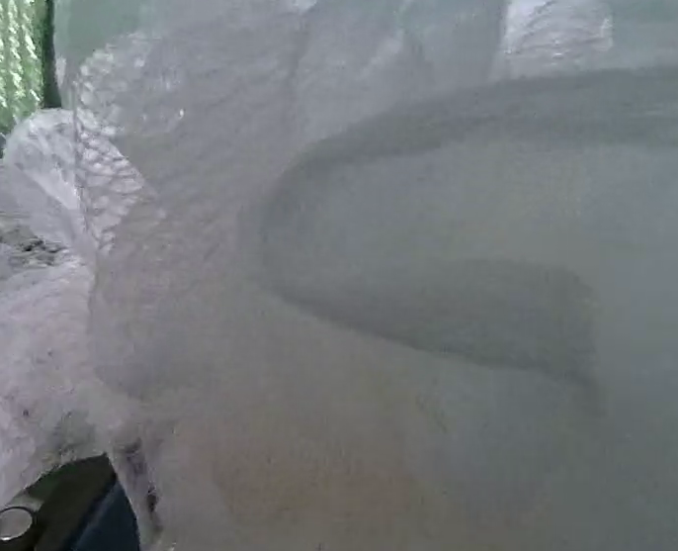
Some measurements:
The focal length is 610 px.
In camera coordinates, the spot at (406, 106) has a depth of 132 mm.
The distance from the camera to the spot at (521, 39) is 138 mm.
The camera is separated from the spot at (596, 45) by 134 mm.
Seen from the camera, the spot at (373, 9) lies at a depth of 143 mm.
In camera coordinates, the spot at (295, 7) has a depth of 143 mm.
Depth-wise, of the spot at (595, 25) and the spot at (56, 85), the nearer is the spot at (595, 25).
